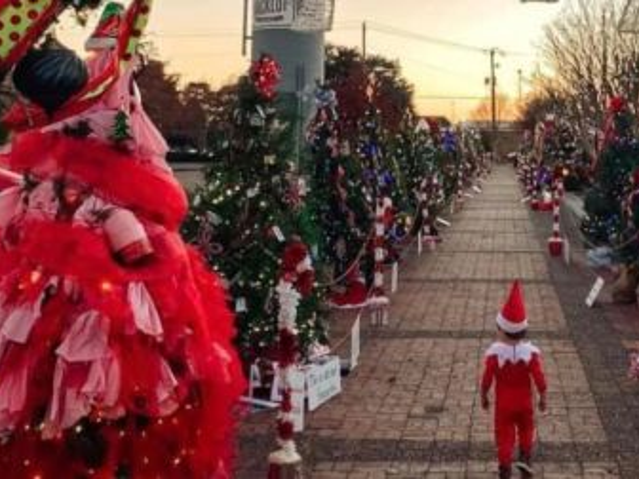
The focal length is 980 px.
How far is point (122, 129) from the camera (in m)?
4.406
